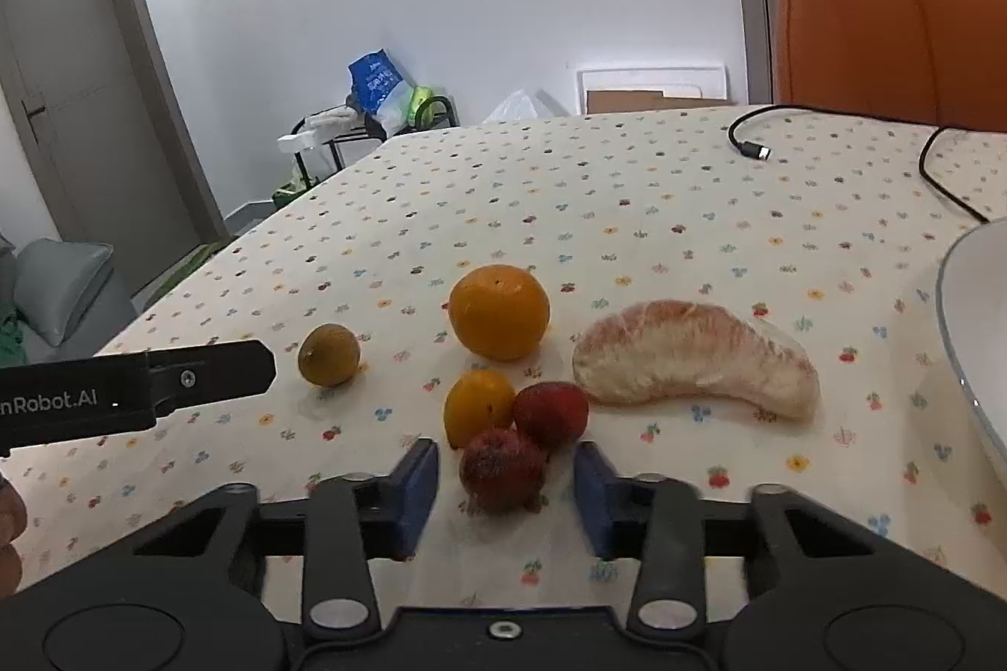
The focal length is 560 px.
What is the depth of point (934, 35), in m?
0.435
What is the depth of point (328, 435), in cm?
20.9
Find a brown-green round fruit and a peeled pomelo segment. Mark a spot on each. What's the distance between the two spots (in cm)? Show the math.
Brown-green round fruit: at (329, 356), depth ≈ 22.2 cm
Peeled pomelo segment: at (697, 361), depth ≈ 18.4 cm
Offset in the image plane ≈ 13.8 cm
Depth offset = 22.2 − 18.4 = 3.8 cm
Total distance = √(offset in the image plane² + depth offset²) = √(13.8² + 3.8²) = 14.3 cm
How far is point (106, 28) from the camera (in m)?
1.855
